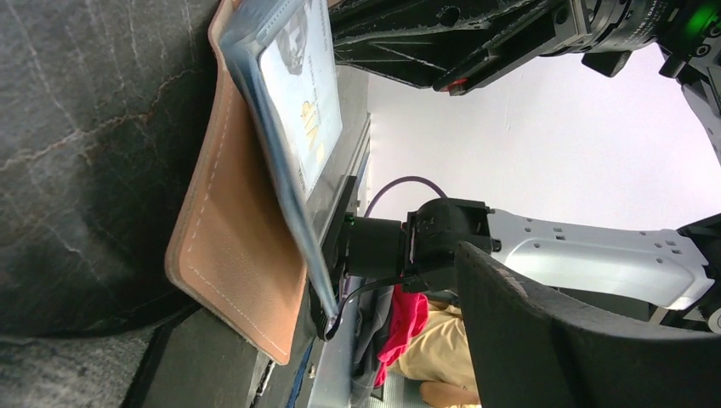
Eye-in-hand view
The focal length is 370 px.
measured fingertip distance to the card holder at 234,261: 2.1 inches
